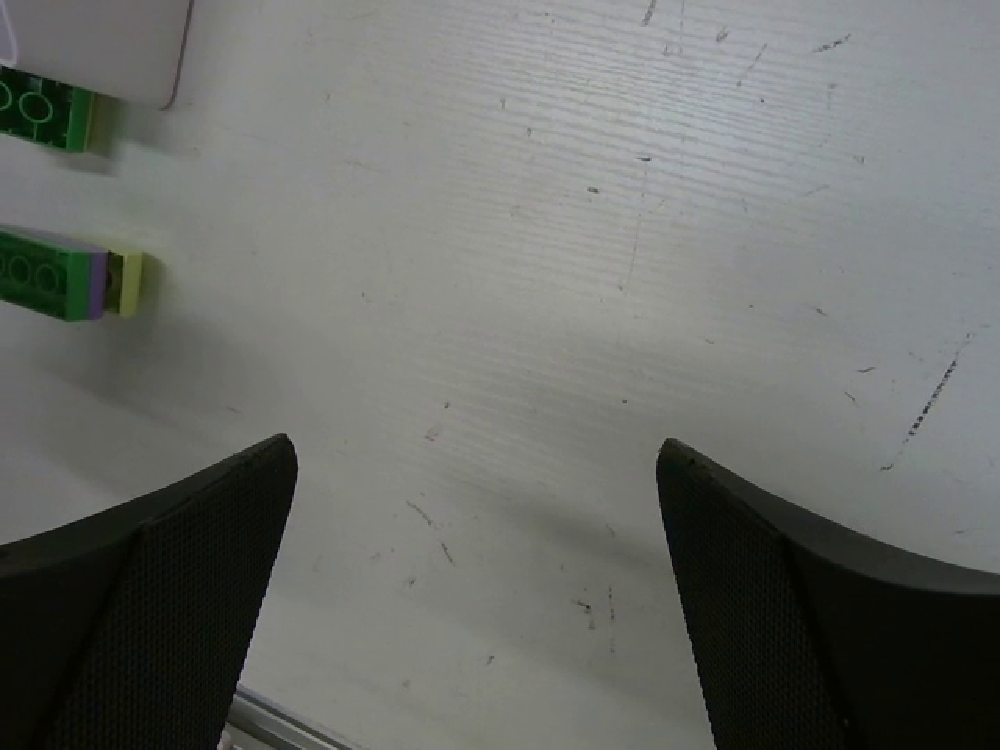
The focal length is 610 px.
Advance the TCP 9 centimeters along its approach direction: would it remain short of the green lego located at (42,110)? -> yes
What's the depth to the green brick located at (42,274)? Give it in cm. -> 27.3 centimeters
can u tell if the green lego located at (42,110) is left or right of gripper -> left
